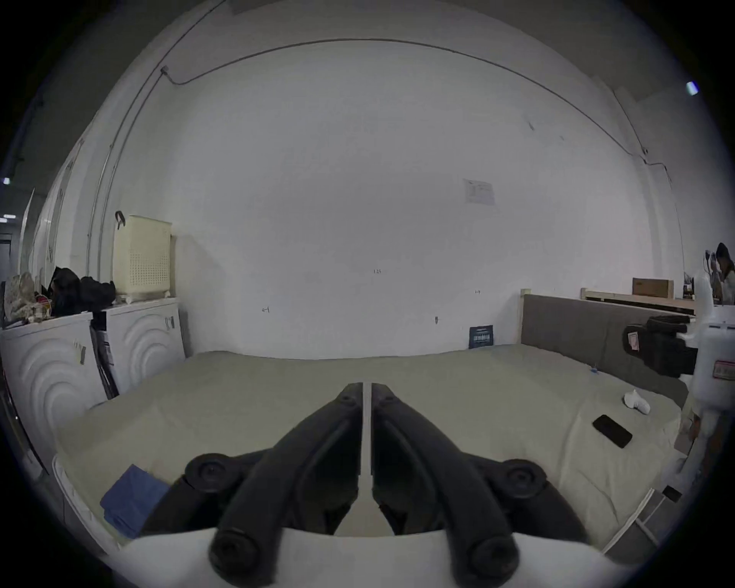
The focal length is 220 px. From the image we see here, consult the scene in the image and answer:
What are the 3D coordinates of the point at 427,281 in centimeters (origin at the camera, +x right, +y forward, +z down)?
(33.1, 119.2, -7.3)

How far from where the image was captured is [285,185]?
111.5 centimetres

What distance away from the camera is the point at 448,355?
110.9 cm

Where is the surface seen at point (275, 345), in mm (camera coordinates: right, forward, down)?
(-536, 1168, 296)

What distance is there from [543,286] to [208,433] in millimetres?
1943

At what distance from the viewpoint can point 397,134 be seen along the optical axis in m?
1.123

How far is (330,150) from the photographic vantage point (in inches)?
43.77

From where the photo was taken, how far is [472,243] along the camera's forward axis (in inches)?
46.93

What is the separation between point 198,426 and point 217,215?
1.204 m

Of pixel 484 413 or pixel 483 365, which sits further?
pixel 483 365

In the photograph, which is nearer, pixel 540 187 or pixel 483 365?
pixel 483 365

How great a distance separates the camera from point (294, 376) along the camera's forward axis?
34.31 inches

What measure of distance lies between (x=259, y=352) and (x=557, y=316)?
5.480 ft

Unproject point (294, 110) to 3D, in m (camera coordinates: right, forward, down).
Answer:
(-0.503, 1.071, -1.252)

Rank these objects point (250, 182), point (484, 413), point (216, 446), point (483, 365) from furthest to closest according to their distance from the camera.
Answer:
1. point (250, 182)
2. point (483, 365)
3. point (484, 413)
4. point (216, 446)

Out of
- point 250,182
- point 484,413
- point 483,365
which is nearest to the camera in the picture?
point 484,413

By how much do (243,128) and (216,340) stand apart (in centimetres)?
146.4

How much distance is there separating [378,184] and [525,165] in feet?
3.925

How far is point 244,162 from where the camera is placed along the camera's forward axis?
1.086m

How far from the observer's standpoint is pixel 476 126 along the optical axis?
1139mm

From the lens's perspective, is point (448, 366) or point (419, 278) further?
point (419, 278)

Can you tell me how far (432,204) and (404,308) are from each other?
633 millimetres

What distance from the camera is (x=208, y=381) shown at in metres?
0.705
